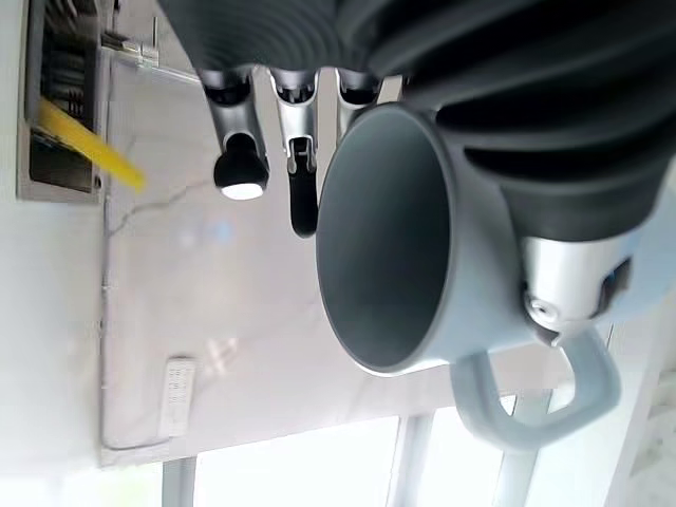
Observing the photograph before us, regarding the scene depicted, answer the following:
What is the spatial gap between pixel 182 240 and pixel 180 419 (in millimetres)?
426

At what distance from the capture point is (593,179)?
52 millimetres

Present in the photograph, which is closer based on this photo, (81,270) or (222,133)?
(222,133)

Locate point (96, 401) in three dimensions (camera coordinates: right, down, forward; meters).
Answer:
(-0.503, 0.262, 0.669)

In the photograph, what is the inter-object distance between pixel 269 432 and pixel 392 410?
1.338 ft

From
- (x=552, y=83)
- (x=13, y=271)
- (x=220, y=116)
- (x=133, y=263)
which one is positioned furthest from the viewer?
(x=133, y=263)

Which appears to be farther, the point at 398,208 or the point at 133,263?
the point at 133,263

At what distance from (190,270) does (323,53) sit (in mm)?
803

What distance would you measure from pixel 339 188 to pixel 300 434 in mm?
978

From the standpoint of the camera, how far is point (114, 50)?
0.552 m

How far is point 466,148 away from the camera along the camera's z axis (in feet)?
0.202

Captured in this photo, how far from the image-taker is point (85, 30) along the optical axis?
493mm

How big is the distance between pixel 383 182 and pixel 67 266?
642mm

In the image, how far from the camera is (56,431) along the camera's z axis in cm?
56.7

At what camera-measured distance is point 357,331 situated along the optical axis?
0.391 ft

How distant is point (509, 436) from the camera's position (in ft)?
0.287

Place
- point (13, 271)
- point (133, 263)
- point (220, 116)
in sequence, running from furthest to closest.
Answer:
point (133, 263)
point (13, 271)
point (220, 116)

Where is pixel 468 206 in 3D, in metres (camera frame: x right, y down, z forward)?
(0.026, -0.014, 0.071)

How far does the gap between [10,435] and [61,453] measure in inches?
3.74

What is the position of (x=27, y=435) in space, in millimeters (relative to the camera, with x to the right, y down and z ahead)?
(-515, 265, 529)

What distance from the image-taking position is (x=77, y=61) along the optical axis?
507mm

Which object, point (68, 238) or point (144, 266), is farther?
point (144, 266)

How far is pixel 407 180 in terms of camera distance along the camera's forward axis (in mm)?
121
